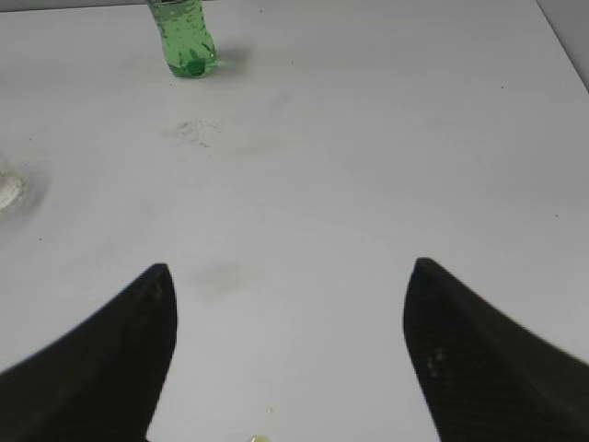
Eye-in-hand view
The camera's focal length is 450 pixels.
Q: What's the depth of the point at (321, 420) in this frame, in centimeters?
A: 31 centimeters.
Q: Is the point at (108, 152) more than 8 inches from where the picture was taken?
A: yes
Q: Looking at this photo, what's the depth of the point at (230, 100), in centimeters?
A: 51 centimeters.
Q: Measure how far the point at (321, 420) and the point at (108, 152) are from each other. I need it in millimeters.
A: It's about 336 millimeters.
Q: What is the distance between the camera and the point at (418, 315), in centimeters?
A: 11 centimeters.
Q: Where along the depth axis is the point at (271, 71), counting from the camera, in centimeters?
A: The depth is 54 centimeters.
